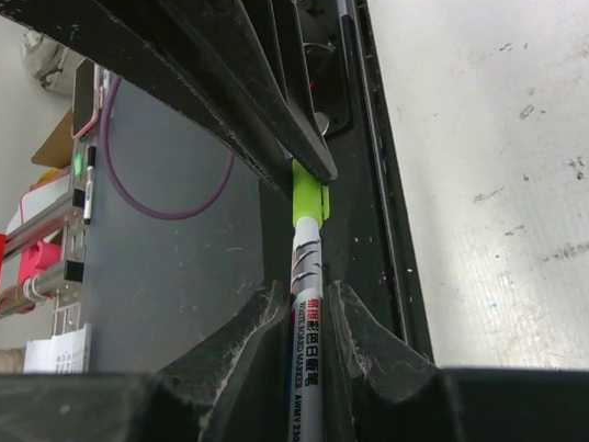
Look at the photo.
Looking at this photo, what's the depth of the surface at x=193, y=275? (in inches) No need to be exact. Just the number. 22
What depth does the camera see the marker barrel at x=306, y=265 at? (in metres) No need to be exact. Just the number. 0.16
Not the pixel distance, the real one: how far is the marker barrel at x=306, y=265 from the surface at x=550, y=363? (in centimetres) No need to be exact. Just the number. 22
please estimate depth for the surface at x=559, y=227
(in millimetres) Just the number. 307
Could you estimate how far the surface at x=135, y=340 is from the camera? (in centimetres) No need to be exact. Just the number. 60
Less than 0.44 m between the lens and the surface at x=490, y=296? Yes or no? Yes
